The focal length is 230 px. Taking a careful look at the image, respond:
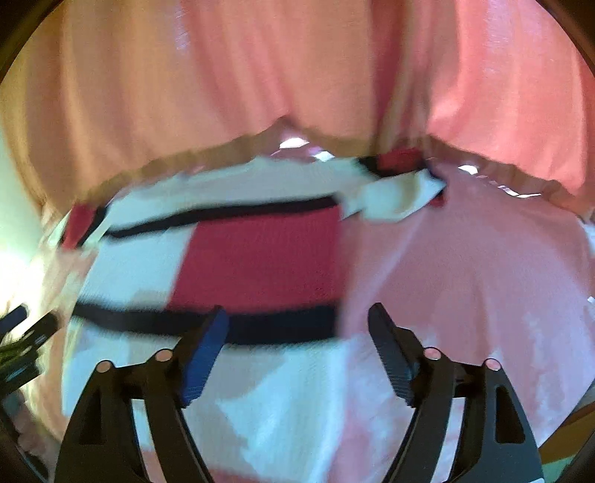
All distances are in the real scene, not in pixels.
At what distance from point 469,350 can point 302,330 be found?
0.22m

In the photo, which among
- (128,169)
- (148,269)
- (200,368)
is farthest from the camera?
(128,169)

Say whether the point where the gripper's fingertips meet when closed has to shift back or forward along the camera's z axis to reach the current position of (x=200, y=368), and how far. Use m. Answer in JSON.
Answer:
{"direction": "back", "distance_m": 0.057}

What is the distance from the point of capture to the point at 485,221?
0.36m

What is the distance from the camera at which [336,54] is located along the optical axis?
9.43 inches

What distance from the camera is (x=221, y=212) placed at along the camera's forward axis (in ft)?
1.23

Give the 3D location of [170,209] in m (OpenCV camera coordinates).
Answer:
(-0.256, -0.071, 0.396)

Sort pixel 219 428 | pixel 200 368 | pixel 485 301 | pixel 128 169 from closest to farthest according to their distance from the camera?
pixel 200 368 < pixel 219 428 < pixel 485 301 < pixel 128 169

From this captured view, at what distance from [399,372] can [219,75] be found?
0.45 m

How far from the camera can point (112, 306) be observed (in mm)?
257

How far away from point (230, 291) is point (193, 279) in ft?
0.20

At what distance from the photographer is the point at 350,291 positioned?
0.889ft

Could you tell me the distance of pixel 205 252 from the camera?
318 mm

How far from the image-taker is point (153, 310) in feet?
0.84

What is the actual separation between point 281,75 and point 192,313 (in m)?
0.38

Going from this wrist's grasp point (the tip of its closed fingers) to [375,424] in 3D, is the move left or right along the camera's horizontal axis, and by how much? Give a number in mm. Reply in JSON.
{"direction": "right", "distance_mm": 74}

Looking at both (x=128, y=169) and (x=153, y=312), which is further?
(x=128, y=169)

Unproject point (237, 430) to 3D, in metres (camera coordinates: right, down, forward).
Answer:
(-0.061, 0.181, 0.163)

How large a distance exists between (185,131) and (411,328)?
1.614 ft

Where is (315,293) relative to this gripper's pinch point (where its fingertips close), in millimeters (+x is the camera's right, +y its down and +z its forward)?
(17, 20, 133)

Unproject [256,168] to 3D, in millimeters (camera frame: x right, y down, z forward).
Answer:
(-92, -164, 461)

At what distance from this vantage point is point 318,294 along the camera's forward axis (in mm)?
261

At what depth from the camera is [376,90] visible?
29.5cm

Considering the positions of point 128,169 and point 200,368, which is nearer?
point 200,368

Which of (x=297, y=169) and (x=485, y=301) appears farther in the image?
(x=297, y=169)

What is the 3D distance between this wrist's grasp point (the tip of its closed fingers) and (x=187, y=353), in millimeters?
72

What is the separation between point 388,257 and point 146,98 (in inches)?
19.48
